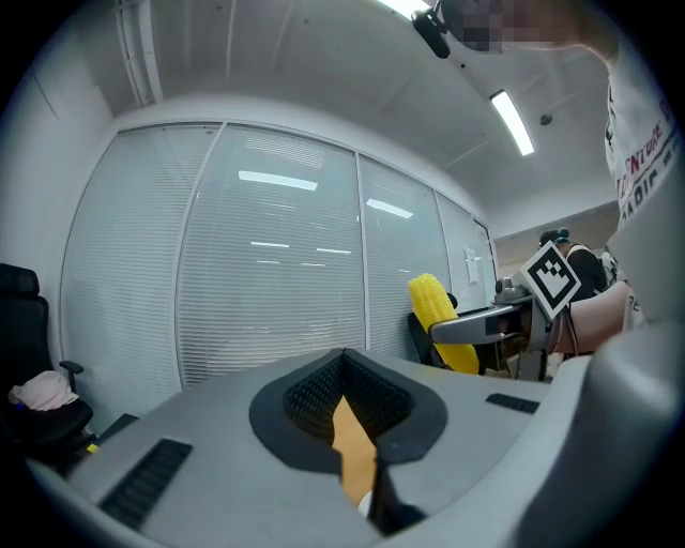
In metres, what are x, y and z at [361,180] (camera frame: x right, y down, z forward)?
(0.144, -0.720, 1.166)

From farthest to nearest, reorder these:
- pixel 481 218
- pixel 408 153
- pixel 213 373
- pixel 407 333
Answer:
pixel 481 218, pixel 408 153, pixel 407 333, pixel 213 373

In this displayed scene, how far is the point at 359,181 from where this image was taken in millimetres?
1150

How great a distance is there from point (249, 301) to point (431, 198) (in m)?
1.953

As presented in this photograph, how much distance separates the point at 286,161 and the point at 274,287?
837mm

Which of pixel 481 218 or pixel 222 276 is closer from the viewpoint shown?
pixel 222 276

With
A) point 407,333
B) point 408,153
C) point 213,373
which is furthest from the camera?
point 408,153

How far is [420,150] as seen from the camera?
5.789ft

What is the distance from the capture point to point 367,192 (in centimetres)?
117.0

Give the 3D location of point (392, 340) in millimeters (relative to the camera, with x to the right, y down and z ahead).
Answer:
(345, 482, 1051)

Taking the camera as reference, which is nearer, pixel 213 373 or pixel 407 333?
pixel 213 373

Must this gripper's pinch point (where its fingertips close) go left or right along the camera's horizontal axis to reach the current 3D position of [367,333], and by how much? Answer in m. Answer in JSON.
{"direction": "right", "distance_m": 0.149}

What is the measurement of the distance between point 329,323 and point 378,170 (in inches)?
51.71

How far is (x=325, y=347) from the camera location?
0.860 meters

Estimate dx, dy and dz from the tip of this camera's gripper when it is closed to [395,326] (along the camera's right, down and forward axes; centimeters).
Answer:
(36.4, 33.6, 96.9)

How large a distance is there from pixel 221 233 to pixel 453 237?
215.9 centimetres

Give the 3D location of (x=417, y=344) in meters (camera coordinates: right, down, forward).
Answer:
(0.516, 0.497, 0.999)

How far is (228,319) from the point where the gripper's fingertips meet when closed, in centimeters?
82.6

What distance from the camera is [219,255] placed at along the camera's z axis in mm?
704

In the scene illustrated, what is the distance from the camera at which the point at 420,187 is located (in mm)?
1523

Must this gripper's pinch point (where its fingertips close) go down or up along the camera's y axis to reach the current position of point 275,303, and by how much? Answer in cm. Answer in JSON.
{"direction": "down", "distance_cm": 11.0}

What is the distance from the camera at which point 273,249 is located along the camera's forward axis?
82.6 cm

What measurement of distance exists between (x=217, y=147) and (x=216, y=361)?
50.22 inches

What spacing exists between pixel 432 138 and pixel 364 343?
10.481ft

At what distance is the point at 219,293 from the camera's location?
2.234 ft

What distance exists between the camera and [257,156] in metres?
0.847
